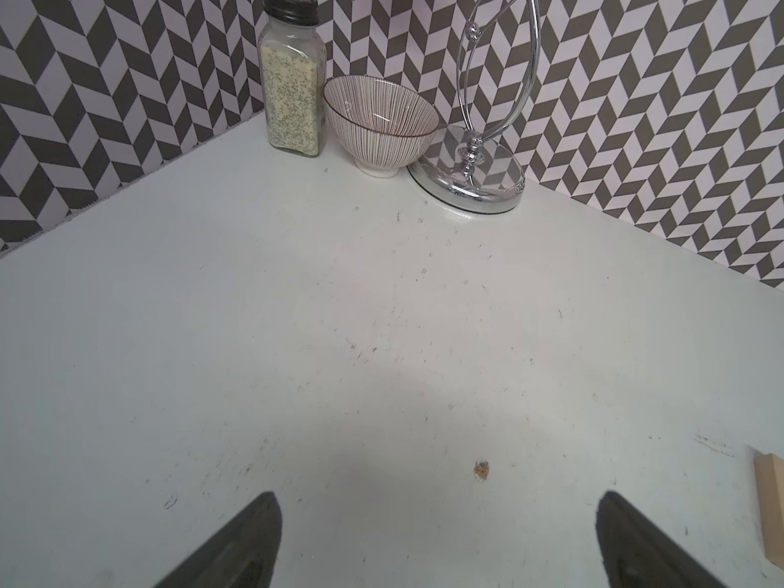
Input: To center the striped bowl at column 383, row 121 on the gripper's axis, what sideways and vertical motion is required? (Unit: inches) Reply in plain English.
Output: Shift 1.9 in to the left and 4.3 in up.
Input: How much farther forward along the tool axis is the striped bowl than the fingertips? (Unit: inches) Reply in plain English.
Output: 14.7 in more.
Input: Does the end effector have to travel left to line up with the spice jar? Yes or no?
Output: yes
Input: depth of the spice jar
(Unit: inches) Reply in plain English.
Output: It's roughly 11.1 in from the lens.
